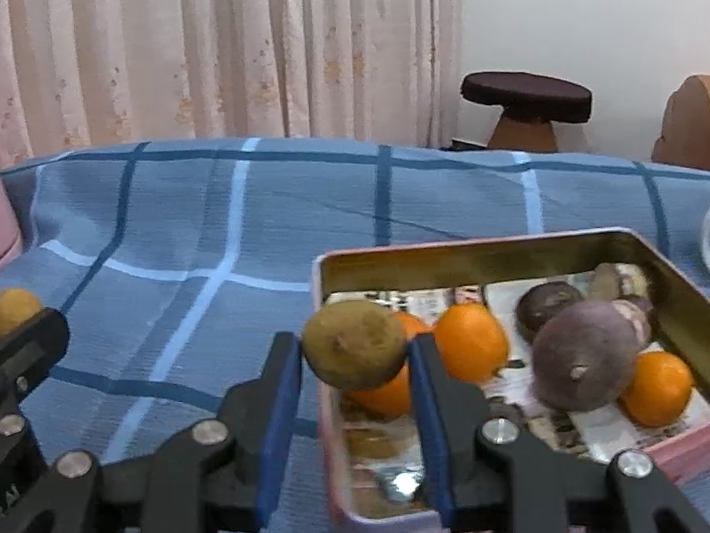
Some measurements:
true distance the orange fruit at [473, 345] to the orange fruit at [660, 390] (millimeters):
94
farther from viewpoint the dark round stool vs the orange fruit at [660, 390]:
dark round stool
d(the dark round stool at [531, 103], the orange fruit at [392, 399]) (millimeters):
1893
